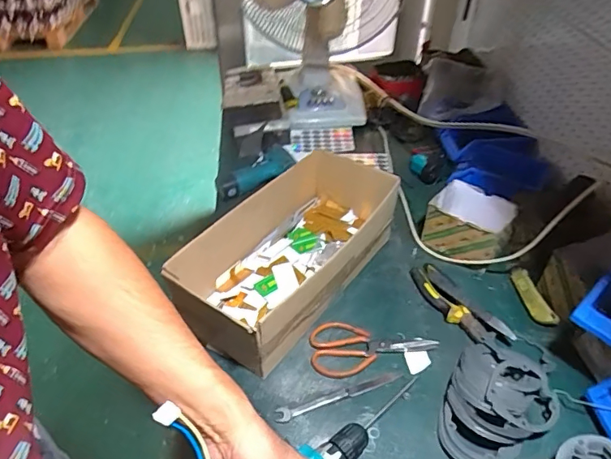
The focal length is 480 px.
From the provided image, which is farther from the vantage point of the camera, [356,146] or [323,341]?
[356,146]

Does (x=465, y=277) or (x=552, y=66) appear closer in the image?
(x=465, y=277)

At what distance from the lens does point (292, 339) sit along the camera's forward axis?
76.3 cm

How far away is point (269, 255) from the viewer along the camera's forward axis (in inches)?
36.08

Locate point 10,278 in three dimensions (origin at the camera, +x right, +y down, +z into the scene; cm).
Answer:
(-19.8, 3.3, 31.0)

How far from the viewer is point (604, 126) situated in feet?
3.11

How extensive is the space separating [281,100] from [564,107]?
646mm

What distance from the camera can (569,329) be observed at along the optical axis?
795mm

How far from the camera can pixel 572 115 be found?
103.2cm

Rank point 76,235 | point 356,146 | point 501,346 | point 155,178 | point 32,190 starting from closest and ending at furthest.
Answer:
1. point 32,190
2. point 76,235
3. point 501,346
4. point 356,146
5. point 155,178

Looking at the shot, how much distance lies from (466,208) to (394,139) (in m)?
0.37

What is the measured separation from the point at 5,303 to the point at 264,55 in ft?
8.25

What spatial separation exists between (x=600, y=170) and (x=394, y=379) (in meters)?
0.58

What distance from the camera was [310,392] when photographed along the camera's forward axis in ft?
2.36

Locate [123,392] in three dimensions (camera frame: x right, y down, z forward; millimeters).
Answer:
(-559, 501, 1417)

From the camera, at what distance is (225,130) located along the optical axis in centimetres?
122.3

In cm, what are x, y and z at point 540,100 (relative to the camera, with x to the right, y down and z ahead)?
(53.4, -29.3, 112.6)

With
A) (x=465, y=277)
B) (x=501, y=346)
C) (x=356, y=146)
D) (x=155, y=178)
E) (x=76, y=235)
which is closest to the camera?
(x=76, y=235)

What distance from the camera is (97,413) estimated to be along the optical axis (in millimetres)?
1381

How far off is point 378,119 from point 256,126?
37.1 cm

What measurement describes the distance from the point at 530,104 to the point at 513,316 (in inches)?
22.79

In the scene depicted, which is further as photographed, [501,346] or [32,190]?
[501,346]

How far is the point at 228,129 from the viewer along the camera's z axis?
123.1cm
